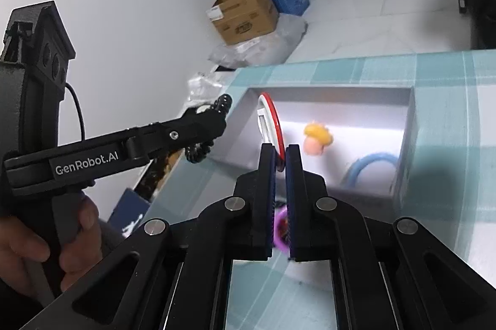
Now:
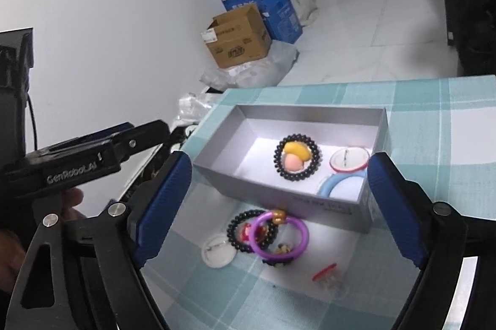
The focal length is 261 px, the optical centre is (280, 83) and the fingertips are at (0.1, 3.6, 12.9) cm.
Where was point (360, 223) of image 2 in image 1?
[390, 214]
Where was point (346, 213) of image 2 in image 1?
[376, 205]
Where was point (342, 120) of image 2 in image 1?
[366, 100]
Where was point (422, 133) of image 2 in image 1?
[448, 110]
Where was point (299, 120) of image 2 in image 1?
[318, 101]
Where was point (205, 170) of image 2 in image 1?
[220, 161]
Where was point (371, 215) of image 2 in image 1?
[400, 205]
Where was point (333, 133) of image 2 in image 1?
[356, 114]
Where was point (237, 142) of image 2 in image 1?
[252, 127]
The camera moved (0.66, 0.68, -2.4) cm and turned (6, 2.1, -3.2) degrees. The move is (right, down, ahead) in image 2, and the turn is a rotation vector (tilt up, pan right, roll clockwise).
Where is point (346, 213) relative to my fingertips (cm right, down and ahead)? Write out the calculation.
In image 1: (376, 205)
Lens distortion: noticeable, but triangulation still works here
Without the rotation = (376, 205) rotated by (-6, -2.1, 3.2) degrees = (362, 244)
Parallax in y = 244 - 213 = 31 px
Pixels from centre = 244 - 83 = 161 px
Depth = (focal length · move down - pixels from centre · move ahead) / parallax = (261 · 0.68 - 161 · (-2.4)) / 31 = (177.48 - (-386.4)) / 31 = 563.88 / 31 = 18.2 cm
Right of the camera ≈ 5.2 cm
Down from the camera ≈ 10.2 cm
From the fingertips = (right, down, depth) - fingertips = (5.2, 10.2, 18.2) - (0.1, 3.6, 12.9) = (5.1, 6.6, 5.3) cm
Between the fingers? no
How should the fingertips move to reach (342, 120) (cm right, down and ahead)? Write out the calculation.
In image 1: (366, 100)
Lens distortion: too large to triangulate
Depth by eye ≈ 25.3 cm
Right of the camera ≈ 6.2 cm
Down from the camera ≈ 3.7 cm
From the fingertips = (right, down, depth) - fingertips = (6.2, 3.7, 25.3) - (0.1, 3.6, 12.9) = (6.1, 0.1, 12.4) cm
Between the fingers? no
